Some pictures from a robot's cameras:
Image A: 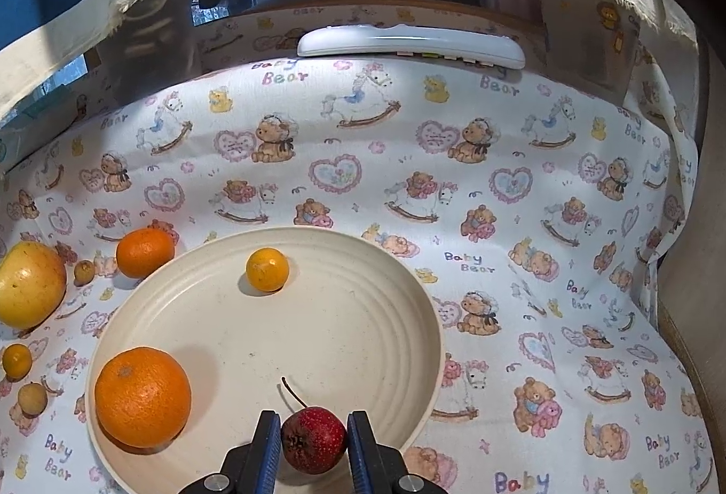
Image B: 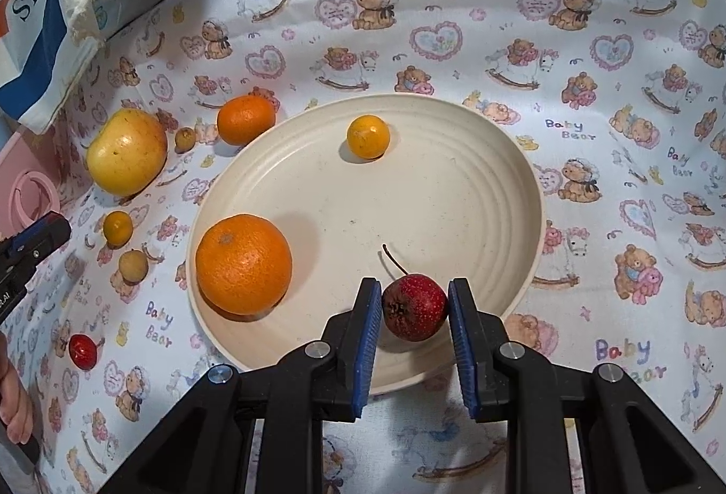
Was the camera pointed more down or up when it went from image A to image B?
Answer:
down
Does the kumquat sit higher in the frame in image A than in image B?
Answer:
no
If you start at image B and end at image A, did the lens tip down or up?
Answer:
up
